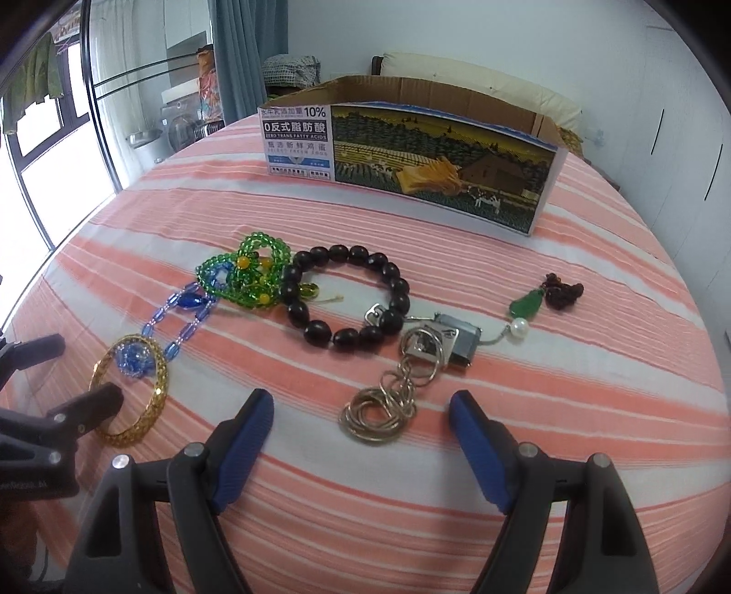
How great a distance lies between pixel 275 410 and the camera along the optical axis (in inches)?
4.61

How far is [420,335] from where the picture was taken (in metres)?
0.13

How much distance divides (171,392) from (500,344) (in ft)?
0.58

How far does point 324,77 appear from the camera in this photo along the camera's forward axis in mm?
1813

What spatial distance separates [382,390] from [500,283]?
110 millimetres

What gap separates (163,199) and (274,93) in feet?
7.27

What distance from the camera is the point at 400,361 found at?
133 mm

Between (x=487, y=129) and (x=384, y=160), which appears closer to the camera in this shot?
(x=487, y=129)

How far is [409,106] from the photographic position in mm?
167

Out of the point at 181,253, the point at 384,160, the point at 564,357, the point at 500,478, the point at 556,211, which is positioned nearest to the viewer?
the point at 500,478

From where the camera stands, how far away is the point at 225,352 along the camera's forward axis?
13.4cm

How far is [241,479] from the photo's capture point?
7.5 cm

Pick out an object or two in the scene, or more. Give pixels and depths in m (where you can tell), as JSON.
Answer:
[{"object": "open printed cardboard box", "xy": [411, 151], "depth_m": 0.197}, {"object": "blue bead string", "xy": [178, 315]}, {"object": "green bead bracelet", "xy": [247, 274]}, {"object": "black bead bracelet", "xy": [347, 297]}, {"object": "gold bangle", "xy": [133, 389]}, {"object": "green pendant", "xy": [527, 304], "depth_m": 0.151}]

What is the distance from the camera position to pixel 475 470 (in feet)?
0.27

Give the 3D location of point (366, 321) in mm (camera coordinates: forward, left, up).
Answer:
(148, -3, -3)

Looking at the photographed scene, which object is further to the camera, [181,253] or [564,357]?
[181,253]

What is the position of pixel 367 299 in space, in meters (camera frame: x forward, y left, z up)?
(0.158, -0.004, 0.009)

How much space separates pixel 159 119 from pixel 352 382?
313.6 cm
